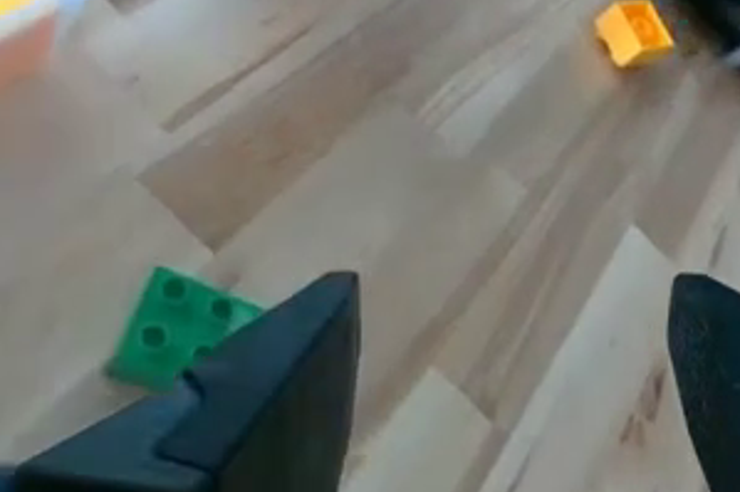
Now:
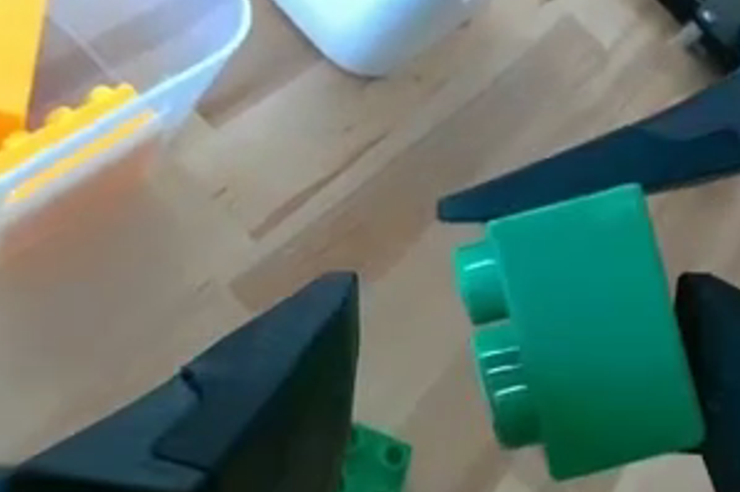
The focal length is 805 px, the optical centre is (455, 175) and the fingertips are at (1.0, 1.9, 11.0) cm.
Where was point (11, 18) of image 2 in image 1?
out of view
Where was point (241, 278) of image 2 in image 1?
[153, 169]
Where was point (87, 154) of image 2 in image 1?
out of view
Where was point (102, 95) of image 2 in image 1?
out of view
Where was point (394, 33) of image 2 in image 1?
out of view
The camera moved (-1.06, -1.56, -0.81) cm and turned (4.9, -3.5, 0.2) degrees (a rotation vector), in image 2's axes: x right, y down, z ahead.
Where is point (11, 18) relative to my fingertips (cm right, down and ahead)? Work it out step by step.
Match in image 1: out of view, so can't triangulate
Estimated depth ≈ 27.0 cm
Right of the camera ≈ -15.1 cm
Down from the camera ≈ -5.3 cm
From the fingertips = (right, down, depth) − fingertips = (-15.1, -5.3, 27.0) − (1.0, 1.9, 11.0) = (-16.1, -7.2, 16.0) cm
Between the fingers? no
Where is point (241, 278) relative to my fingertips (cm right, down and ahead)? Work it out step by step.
Match in image 1: (153, 169)
Lens distortion: small
Without the rotation = (153, 169) rotated by (-4.9, 3.5, -0.2) degrees = (207, 238)
Disparity in y = 238 − 278 = -40 px
Pixels from centre = 238 − 175 = 63 px
Depth = (focal length × move down − pixels from centre × move ahead) ÷ disparity = (805 × (-1.56) − 63 × (-0.81)) ÷ (-40) = (-1255.8 − (-51.03)) ÷ (-40) = -1204.77 ÷ (-40) = 30.1 cm
Right of the camera = (x − centre x) × depth ÷ focal length = (241 − 455) × 30.1 ÷ 805 = -8.0 cm
Down from the camera = (y − centre y) × depth ÷ focal length = (278 − 175) × 30.1 ÷ 805 = 3.9 cm
From the fingertips = (right, down, depth) − fingertips = (-8.0, 3.9, 30.1) − (1.0, 1.9, 11.0) = (-9.0, 2.0, 19.1) cm
Between the fingers? no
